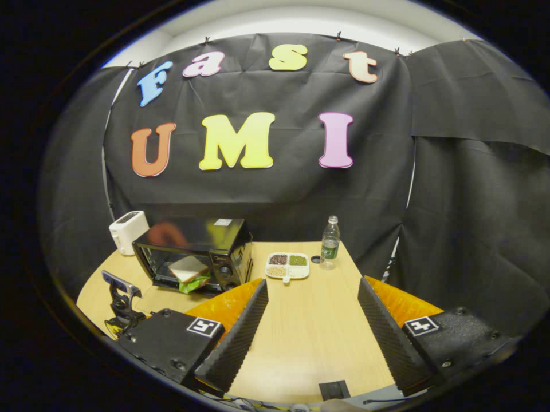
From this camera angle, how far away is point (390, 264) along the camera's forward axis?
0.943 m

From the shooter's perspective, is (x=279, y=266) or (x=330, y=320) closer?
(x=330, y=320)

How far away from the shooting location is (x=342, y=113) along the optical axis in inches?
28.15

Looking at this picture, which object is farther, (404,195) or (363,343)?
(404,195)

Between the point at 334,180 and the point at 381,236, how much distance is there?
46.2 centimetres

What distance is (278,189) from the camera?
0.843 meters

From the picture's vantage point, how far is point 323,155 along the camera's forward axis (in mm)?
783

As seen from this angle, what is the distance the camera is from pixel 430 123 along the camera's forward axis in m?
0.538

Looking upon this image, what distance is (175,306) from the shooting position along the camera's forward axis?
0.416 m

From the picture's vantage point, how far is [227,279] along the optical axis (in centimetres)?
42.6

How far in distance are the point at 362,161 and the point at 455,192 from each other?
0.474m

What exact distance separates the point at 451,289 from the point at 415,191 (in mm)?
602

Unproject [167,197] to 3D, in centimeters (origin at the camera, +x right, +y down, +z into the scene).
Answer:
(-57.7, -5.2, 84.6)

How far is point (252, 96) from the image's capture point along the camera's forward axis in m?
0.721

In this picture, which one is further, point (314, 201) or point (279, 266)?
point (314, 201)

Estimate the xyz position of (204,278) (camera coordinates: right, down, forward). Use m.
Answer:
(-0.219, 0.238, 0.480)

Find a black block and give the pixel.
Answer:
(167, 343)

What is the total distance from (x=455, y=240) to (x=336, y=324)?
0.609 meters
